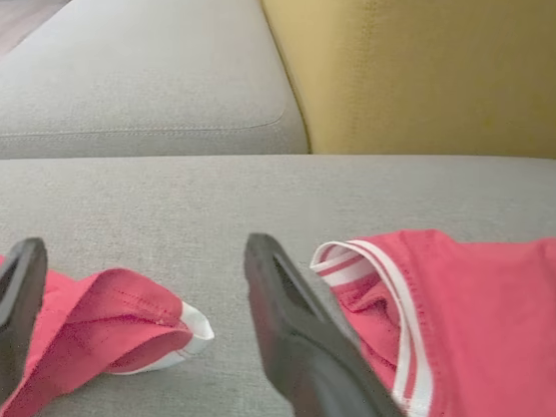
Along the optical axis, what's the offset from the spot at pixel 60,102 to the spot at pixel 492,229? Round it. about -25 cm
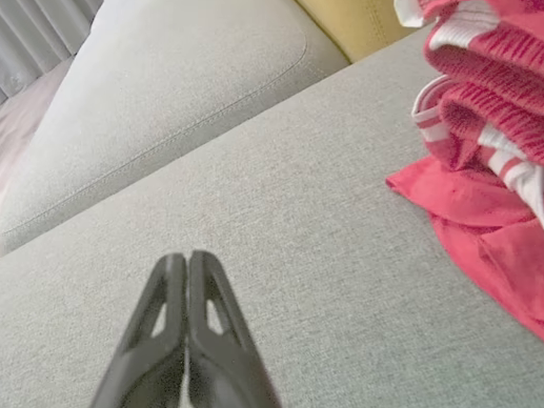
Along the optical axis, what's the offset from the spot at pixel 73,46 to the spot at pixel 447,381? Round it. about -346 cm
